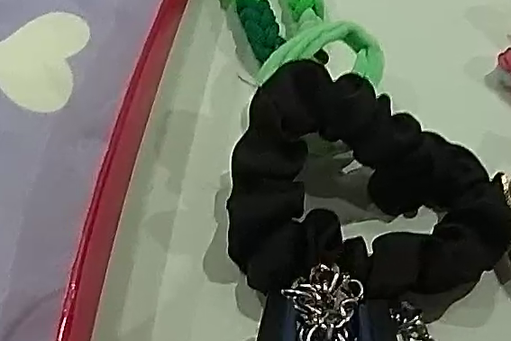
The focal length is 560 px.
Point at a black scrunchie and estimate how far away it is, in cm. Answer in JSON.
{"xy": [412, 165], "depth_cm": 15.0}
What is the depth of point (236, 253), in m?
0.137
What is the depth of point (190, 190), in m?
0.156
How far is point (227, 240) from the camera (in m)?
0.150
